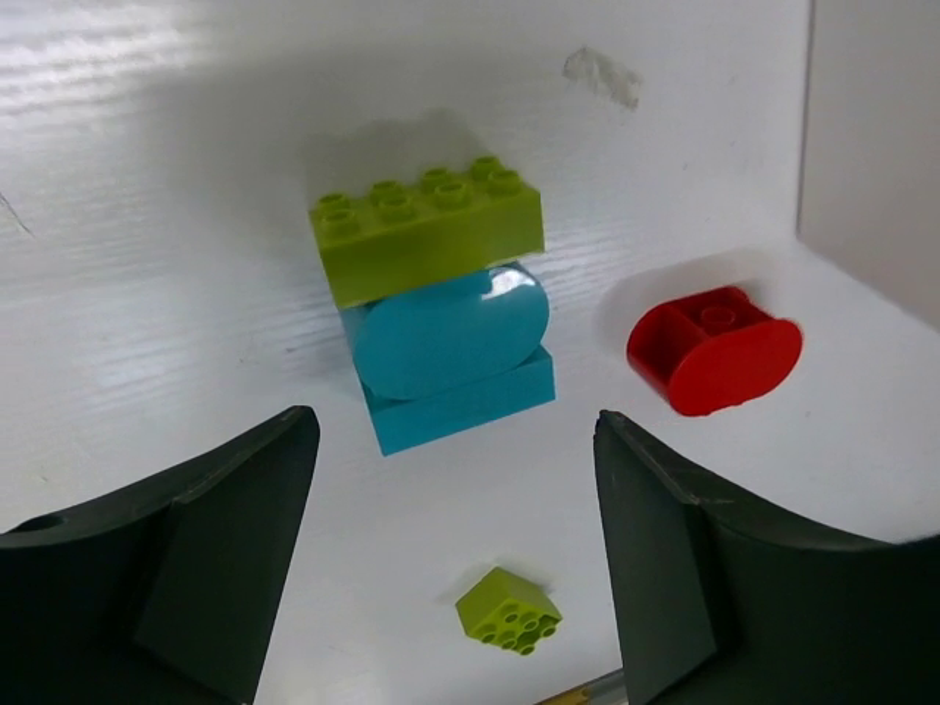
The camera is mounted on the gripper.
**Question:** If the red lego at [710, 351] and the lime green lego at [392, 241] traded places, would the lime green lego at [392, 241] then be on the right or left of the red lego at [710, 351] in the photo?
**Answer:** right

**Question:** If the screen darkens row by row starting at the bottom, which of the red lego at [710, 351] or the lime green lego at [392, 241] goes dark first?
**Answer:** the red lego

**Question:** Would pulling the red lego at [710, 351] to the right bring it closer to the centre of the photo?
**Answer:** no

